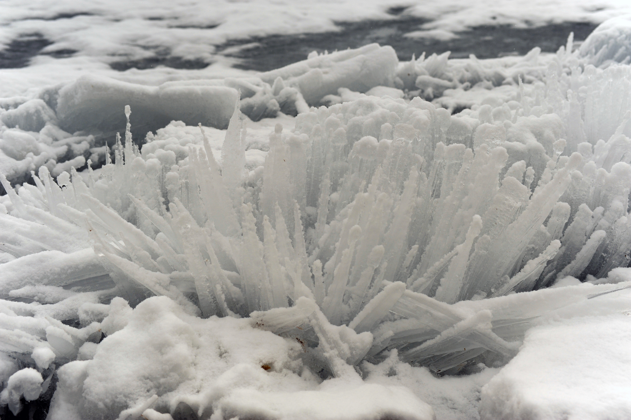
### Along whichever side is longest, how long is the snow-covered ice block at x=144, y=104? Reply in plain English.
The overall length of the snow-covered ice block at x=144, y=104 works out to 45.1 cm.

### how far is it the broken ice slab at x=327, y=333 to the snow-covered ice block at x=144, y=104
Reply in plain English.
Between the broken ice slab at x=327, y=333 and the snow-covered ice block at x=144, y=104, the distance is 97.0 cm.

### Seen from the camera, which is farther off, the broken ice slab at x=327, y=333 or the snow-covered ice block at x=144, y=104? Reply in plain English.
In this photo, of the broken ice slab at x=327, y=333 and the snow-covered ice block at x=144, y=104, the more distant one is the snow-covered ice block.

